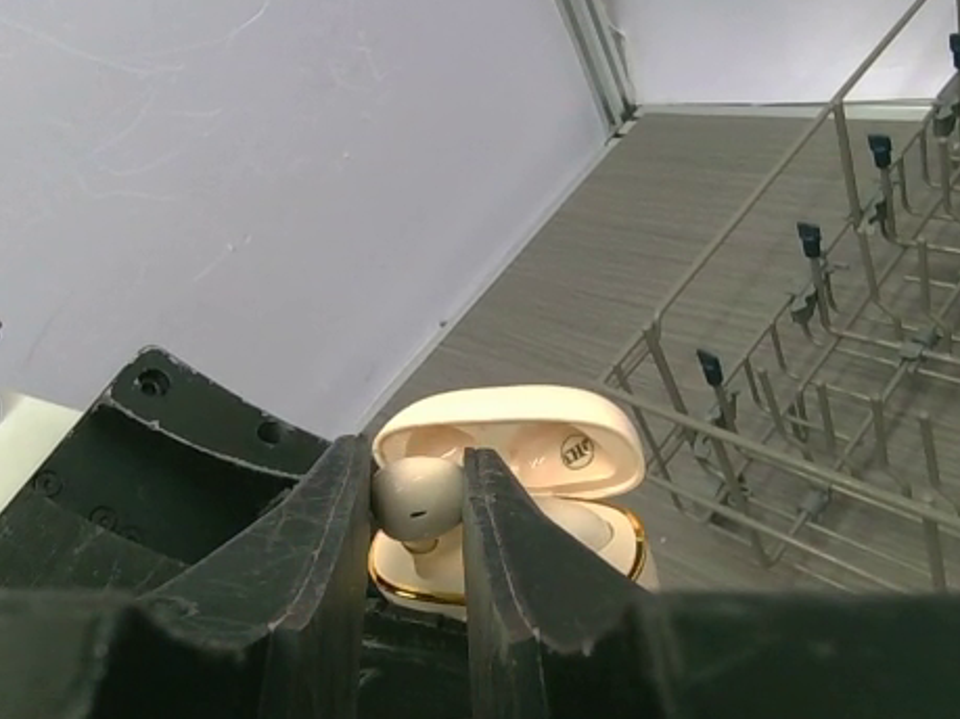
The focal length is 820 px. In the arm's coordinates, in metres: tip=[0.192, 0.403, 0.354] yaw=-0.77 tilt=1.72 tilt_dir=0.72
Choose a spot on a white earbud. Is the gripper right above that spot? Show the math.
White earbud: at (421, 492)
Going straight down, the gripper lands at: (414, 471)
Gap right in the picture ≈ 0.002 m
Gap up in the picture ≈ -0.006 m
Picture right, in the arm's axes = (cos(yaw), sin(yaw)) = (cos(-0.77), sin(-0.77)) = (0.718, -0.696)
Picture up, in the arm's axes = (-sin(yaw), cos(yaw)) = (0.696, 0.718)
Move = gap right · picture right + gap up · picture up = 0.002 · (0.718, -0.696) + (-0.006) · (0.696, 0.718) = (-0.003, -0.006) m
New position = tip + move = (0.192, 0.403) + (-0.003, -0.006) = (0.189, 0.397) m
Distance to move = √((-0.003)² + (-0.006)²) = 0.007 m
Lined up (within 0.02 m)? 0.007 < 0.02, so yes
